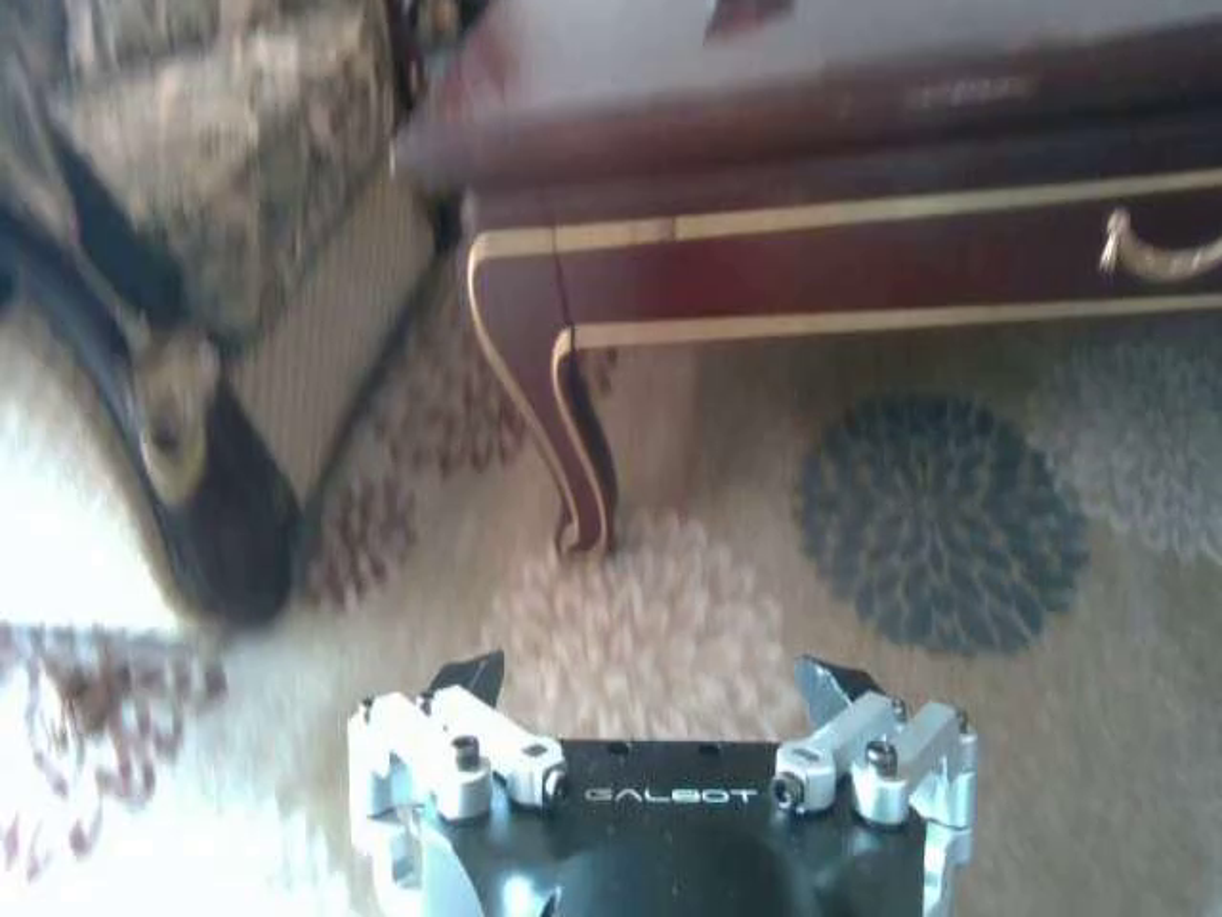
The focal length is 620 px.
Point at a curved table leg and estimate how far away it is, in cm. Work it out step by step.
Location: (520, 319)
Opposite edges: (503, 259), (589, 550)
Apparent span = √((589 − 503)² + (550 − 259)²) = 303 px
True span ≈ 35.7 cm
Distance from the camera = focal length × true span ÷ apparent span = 620 × 35.7 ÷ 303 = 73.0 cm
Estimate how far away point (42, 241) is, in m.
0.607
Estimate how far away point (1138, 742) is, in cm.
65.8
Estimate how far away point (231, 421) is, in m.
0.856
